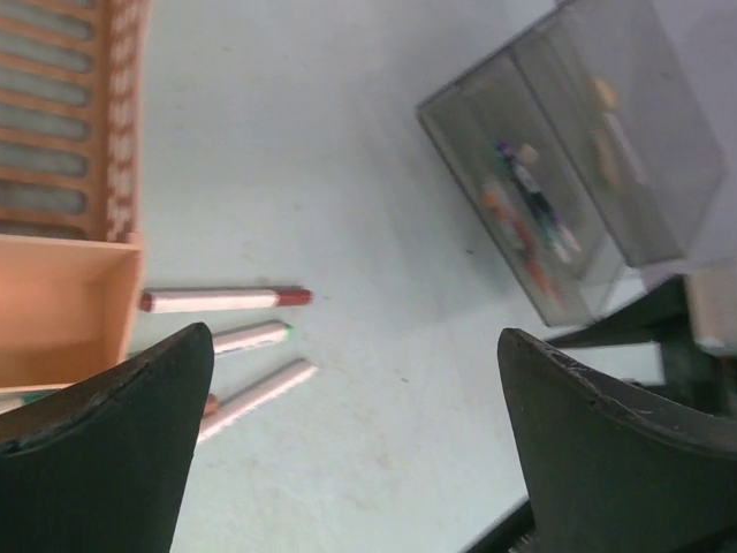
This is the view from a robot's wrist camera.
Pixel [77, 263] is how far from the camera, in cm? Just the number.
24.3
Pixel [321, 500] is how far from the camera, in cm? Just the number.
35.9
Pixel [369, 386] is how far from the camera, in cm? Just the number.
40.5
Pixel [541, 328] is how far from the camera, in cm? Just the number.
56.7
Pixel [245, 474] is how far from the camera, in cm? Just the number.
32.9
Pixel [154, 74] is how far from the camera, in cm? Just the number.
34.6
